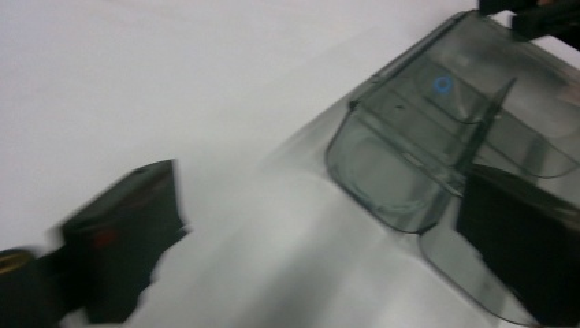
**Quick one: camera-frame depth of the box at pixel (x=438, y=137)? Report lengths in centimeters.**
20.4 cm from the camera.

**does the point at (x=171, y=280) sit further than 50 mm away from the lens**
Yes

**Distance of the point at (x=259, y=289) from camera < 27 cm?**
Yes

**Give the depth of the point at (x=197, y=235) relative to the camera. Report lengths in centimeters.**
Depth: 12.7 cm.

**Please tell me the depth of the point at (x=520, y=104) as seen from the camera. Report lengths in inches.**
Looks like 9.5 in.

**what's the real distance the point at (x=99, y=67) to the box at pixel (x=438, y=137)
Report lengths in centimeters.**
Just about 21.5 cm.

